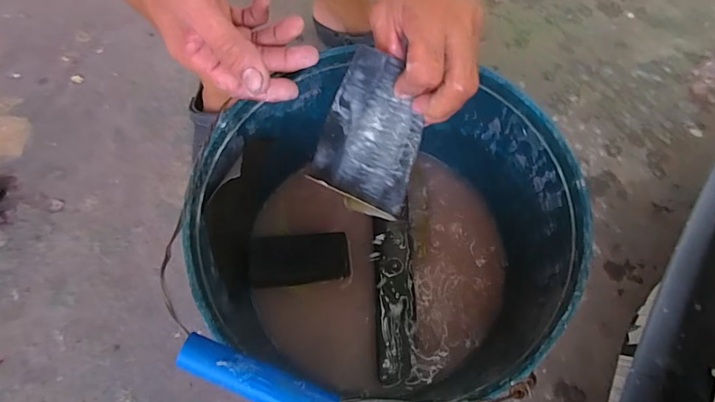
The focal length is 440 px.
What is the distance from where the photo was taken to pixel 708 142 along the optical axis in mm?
719

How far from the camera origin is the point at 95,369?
0.585m

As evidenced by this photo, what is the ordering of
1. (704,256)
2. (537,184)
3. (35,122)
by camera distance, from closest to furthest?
(537,184), (704,256), (35,122)

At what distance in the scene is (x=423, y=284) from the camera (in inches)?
18.07

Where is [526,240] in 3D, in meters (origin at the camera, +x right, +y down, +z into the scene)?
(0.161, 0.038, 0.417)

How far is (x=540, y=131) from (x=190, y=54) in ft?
0.934

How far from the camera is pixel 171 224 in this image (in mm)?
666

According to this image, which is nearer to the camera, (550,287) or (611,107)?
(550,287)

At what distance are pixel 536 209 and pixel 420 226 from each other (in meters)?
0.128

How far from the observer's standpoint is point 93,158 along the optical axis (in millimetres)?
722

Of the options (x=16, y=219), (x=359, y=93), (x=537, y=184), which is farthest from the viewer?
(x=16, y=219)

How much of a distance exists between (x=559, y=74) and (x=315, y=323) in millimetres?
641

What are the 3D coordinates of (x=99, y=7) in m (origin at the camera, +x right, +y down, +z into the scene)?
(-0.490, -0.368, 0.828)

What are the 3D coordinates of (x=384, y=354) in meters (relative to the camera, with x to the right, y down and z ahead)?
(0.026, 0.153, 0.434)

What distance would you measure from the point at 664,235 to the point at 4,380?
963mm

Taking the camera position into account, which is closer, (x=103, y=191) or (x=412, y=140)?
(x=412, y=140)

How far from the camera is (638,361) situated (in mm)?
407

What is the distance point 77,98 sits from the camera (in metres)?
0.764

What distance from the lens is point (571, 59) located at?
2.633 ft

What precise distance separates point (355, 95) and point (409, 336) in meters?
0.248

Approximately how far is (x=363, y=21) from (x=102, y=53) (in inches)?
19.12

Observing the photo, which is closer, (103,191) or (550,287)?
(550,287)

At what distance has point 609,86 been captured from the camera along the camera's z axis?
775mm
